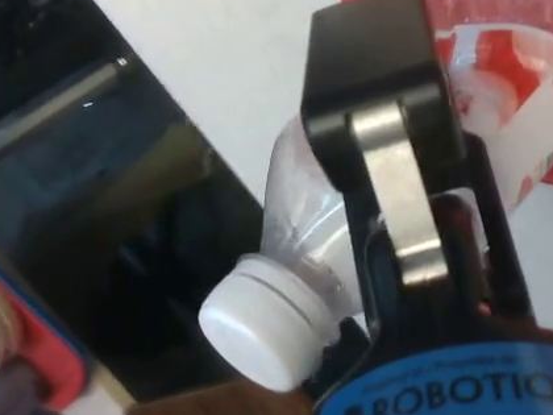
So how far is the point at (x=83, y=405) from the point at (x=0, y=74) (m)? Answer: About 0.532 m
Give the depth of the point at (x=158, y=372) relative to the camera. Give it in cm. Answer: About 132.1 cm
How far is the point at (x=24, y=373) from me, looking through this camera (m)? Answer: About 1.163 m
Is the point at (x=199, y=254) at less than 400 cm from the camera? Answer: Yes
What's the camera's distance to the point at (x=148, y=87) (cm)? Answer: About 181.4 cm
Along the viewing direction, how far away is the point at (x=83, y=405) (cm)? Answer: About 121.8 cm
